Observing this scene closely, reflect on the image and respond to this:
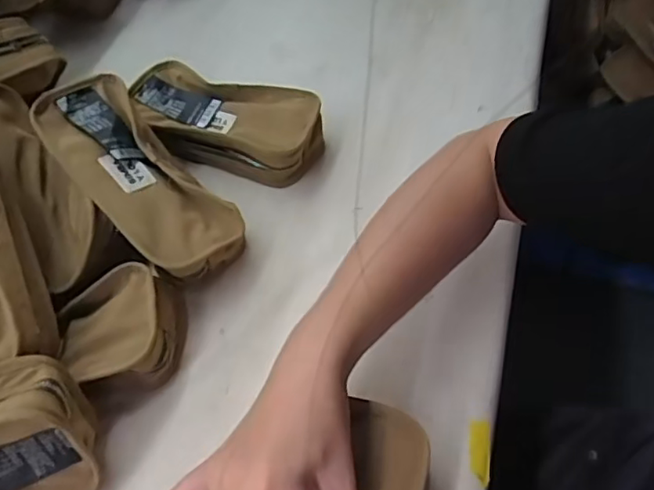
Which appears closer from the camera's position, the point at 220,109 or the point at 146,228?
the point at 146,228

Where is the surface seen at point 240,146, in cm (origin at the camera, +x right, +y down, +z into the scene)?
(-7.6, -8.7, 53.7)

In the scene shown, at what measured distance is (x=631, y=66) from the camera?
3.505 feet

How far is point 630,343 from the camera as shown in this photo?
2.042ft

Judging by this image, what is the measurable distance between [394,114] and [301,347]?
355 millimetres

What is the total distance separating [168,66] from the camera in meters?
0.602

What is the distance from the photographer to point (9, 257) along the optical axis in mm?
412

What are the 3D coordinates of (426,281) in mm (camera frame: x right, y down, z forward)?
(65, 24, 387)

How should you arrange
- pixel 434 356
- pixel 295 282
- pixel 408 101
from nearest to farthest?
pixel 434 356 → pixel 295 282 → pixel 408 101

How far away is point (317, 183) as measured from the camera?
0.555 metres

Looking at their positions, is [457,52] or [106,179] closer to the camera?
[106,179]

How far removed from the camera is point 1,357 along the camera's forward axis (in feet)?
1.262

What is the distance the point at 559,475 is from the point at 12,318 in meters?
0.456

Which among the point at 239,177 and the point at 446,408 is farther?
the point at 239,177

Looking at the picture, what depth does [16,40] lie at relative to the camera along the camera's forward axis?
585 millimetres

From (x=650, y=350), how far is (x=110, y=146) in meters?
0.559

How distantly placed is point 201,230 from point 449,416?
22.9cm

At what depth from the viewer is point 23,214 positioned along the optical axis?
18.12 inches

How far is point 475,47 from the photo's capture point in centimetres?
66.0

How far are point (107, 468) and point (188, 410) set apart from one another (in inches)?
2.46

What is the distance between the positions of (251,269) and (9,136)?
22.5cm

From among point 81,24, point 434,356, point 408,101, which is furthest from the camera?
point 81,24

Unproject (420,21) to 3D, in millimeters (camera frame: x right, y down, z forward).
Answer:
(104, -247, 659)
